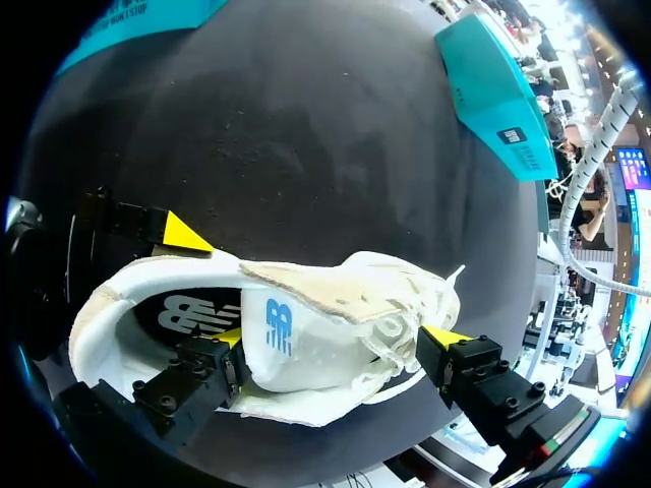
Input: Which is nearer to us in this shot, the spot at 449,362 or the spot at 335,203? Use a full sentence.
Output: Of the spot at 449,362 and the spot at 335,203, the camera is closer to the spot at 449,362.
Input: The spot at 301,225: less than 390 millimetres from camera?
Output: Yep
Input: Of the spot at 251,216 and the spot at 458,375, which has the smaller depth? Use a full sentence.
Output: In the comparison between the spot at 251,216 and the spot at 458,375, the closer to the camera is the spot at 458,375.
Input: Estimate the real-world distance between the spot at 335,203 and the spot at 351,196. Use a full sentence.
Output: In the real scene, the spot at 335,203 and the spot at 351,196 are separated by 18 millimetres, point to point.
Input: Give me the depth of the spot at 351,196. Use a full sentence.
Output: The depth of the spot at 351,196 is 195 millimetres.
